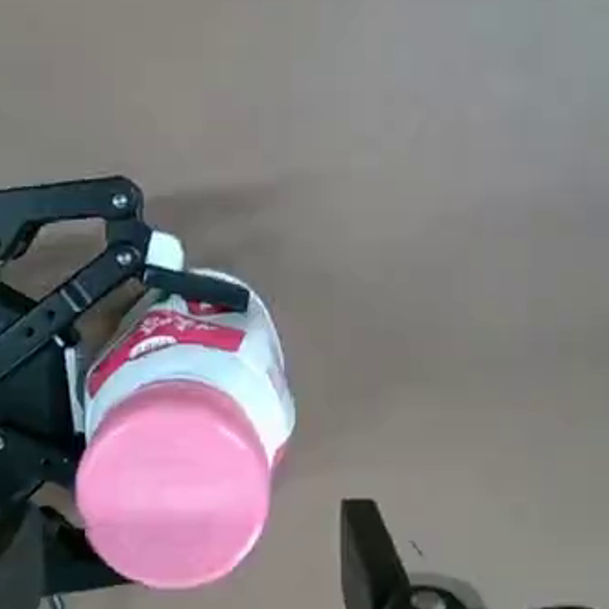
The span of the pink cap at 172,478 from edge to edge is 3.8 centimetres.
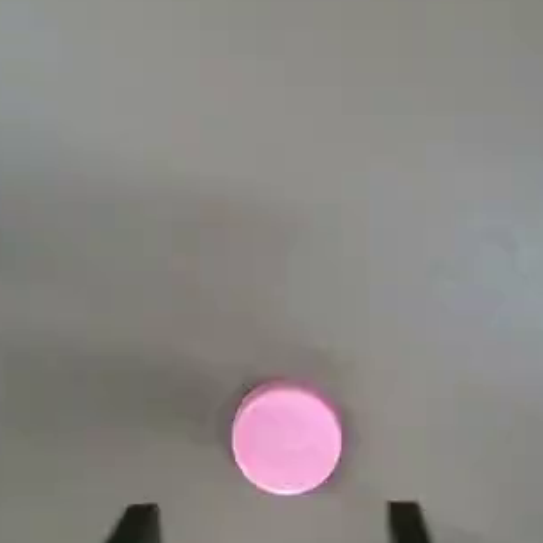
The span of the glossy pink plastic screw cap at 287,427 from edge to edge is 3.9 centimetres.
